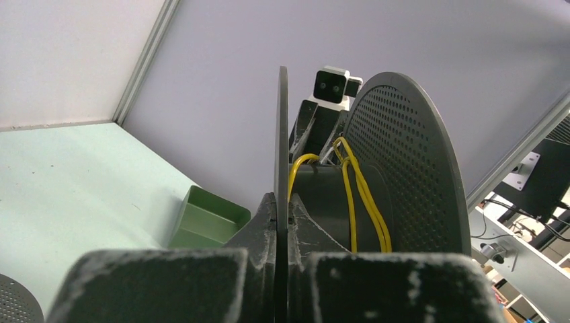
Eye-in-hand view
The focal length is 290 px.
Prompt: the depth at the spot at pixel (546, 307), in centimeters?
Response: about 83.2 centimeters

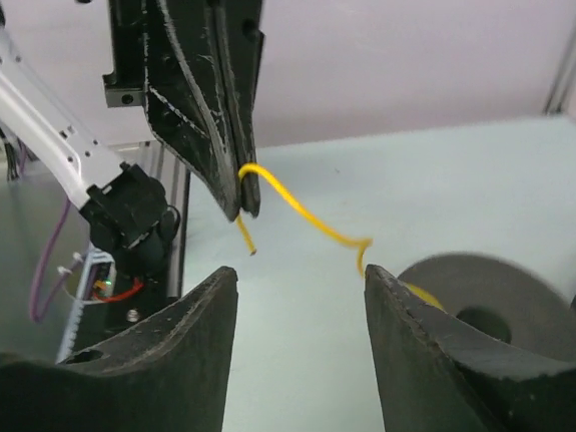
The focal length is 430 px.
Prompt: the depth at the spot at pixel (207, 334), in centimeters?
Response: about 10.1 centimeters

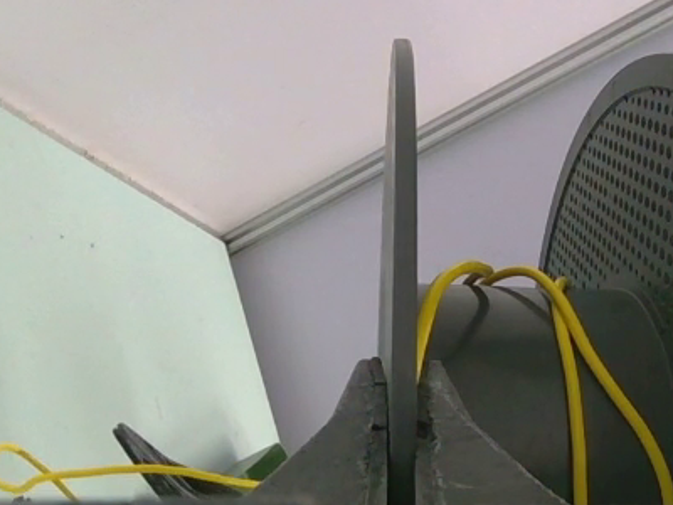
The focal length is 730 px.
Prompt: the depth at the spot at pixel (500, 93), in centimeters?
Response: about 103.3 centimeters

